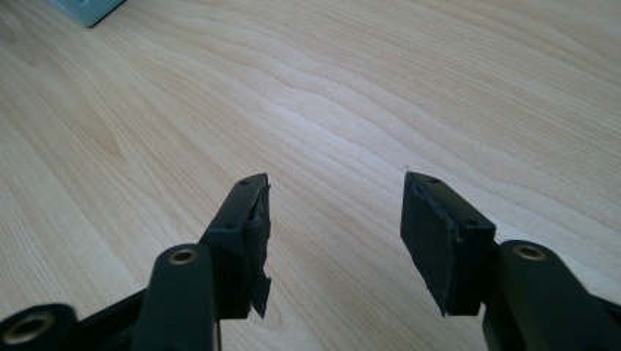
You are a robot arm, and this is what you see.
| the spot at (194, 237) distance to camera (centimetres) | 17.5 |
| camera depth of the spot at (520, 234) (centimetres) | 14.9 |
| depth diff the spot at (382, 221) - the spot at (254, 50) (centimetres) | -6.9 |
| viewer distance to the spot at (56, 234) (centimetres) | 19.1 |
